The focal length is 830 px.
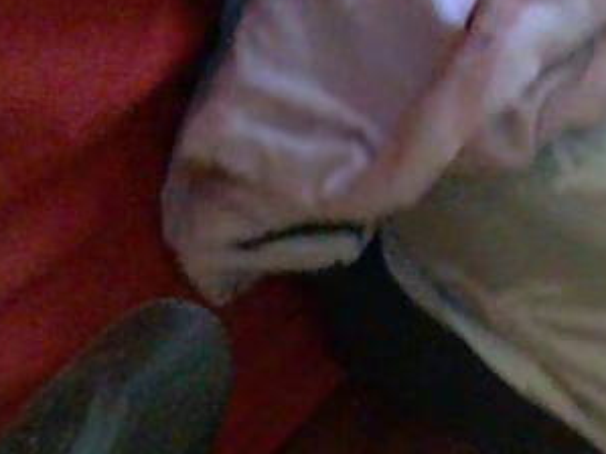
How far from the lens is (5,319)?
437 millimetres

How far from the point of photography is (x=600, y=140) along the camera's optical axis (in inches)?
14.48

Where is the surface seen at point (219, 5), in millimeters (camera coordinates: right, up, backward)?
(-41, 116, -457)

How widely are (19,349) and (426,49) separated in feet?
0.85

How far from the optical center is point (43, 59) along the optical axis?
1.097 feet

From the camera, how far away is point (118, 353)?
0.09m

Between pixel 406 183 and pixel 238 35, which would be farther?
pixel 238 35

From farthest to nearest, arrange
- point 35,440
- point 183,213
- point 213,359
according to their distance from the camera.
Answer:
1. point 183,213
2. point 213,359
3. point 35,440

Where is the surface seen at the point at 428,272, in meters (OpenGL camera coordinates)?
(0.077, -0.027, -0.504)

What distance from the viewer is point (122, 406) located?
7.7 centimetres

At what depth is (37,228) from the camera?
418 millimetres

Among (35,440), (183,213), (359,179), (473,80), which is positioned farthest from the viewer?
(183,213)

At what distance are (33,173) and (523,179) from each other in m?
0.22

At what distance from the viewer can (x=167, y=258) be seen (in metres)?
0.54

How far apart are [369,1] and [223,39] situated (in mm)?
85

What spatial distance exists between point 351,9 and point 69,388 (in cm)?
35.1

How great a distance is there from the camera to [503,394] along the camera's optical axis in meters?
0.55

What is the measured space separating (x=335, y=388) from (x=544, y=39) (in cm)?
52.4

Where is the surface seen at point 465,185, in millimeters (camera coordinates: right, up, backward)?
(81, 21, -410)

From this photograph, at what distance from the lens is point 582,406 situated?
0.47 meters

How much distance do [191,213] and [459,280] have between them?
0.527ft

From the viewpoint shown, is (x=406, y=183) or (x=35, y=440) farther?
(x=406, y=183)

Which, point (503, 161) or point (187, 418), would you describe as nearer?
point (187, 418)
